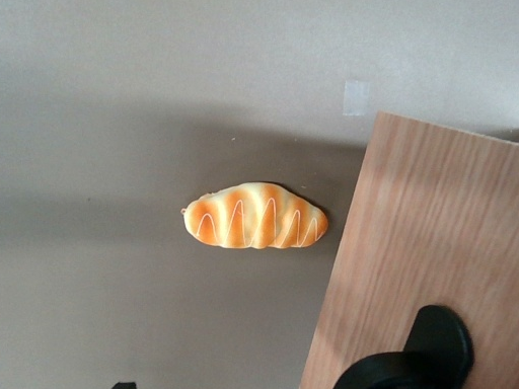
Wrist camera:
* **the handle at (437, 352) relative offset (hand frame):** right: 7 centimetres; up: 2 centimetres; back: 3 centimetres
